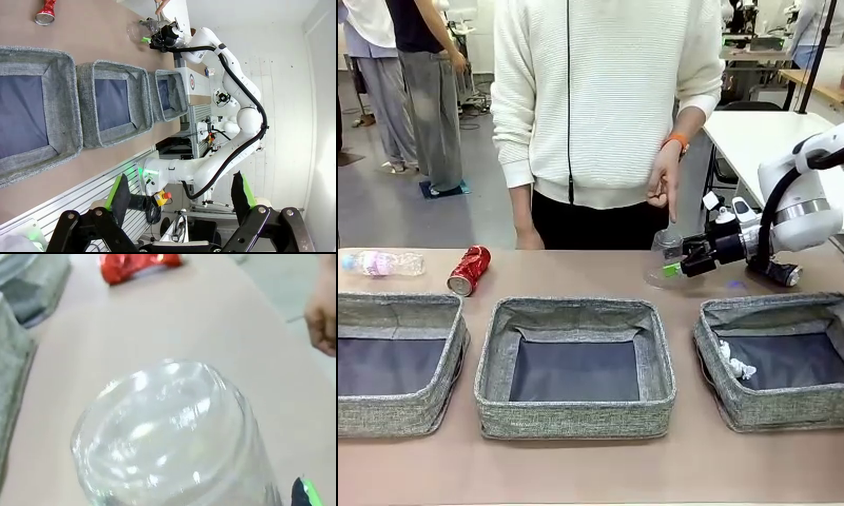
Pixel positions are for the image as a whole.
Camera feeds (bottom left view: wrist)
### checking depth order, the spot at (111, 255) or the cup at (177, 471) nearer the camera?
The cup at (177, 471) is closer to the camera.

### How far off is the spot at (7, 492) from whoever took this picture (mm)?
238 millimeters from the camera.

### What is the depth value of the spot at (283, 352) (mm)?
The depth is 258 millimeters.

### Tell me how far into the scene the spot at (22, 345) sits, measured from the camera. Use mm.
About 371 millimeters.

